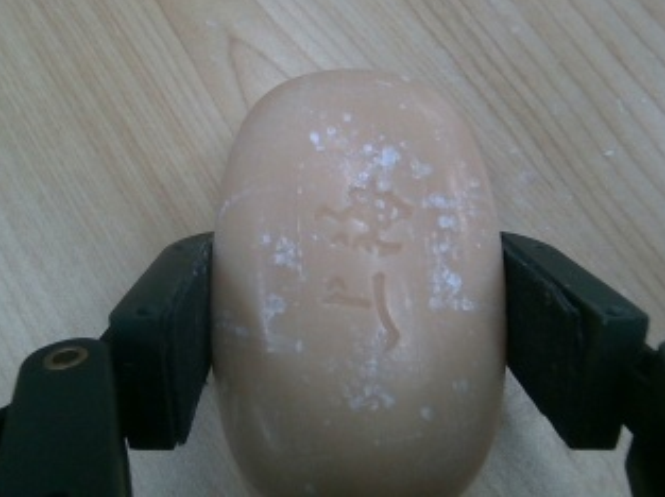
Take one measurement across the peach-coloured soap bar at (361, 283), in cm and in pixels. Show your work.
True size ≈ 4.9 cm
Opposite edges: (213, 283), (504, 283)
Apparent size = 504 - 213 = 291 px
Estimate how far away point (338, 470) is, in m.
0.067
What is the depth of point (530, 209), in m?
0.112
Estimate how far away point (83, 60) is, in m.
0.122
